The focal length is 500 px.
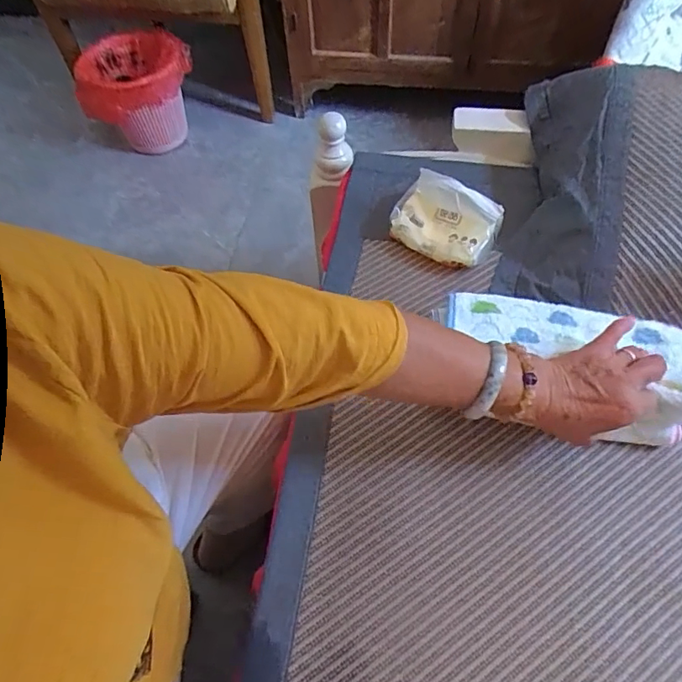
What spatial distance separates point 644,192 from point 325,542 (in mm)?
539

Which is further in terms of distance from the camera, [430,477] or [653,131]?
[653,131]

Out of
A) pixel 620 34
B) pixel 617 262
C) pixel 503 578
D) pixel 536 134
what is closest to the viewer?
pixel 503 578

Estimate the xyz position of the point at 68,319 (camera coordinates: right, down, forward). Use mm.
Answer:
(-131, -10, 242)

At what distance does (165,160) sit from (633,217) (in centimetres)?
138.1

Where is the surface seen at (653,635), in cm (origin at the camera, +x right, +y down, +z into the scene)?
(27.5, 25.9, 44.2)

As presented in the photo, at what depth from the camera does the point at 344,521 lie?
0.50 m

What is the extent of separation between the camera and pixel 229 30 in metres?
1.34

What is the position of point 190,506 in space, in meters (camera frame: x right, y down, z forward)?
(-0.174, 0.191, 0.579)

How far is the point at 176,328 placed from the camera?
0.932 ft

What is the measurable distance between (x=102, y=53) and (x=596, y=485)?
1678 mm

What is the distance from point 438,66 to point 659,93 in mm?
917

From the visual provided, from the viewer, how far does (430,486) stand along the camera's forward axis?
515mm

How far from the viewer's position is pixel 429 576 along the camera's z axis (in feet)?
1.55

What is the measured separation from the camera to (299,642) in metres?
0.45

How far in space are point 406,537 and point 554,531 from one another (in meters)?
0.14

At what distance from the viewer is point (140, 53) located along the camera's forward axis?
140.1cm

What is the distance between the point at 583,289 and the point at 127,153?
4.698ft

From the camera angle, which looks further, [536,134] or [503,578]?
[536,134]

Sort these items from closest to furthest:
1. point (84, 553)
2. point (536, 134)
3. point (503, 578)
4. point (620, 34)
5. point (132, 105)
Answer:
point (84, 553), point (503, 578), point (536, 134), point (620, 34), point (132, 105)

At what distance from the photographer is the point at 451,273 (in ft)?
2.14

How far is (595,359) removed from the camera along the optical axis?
452 mm

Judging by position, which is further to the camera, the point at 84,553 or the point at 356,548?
the point at 356,548
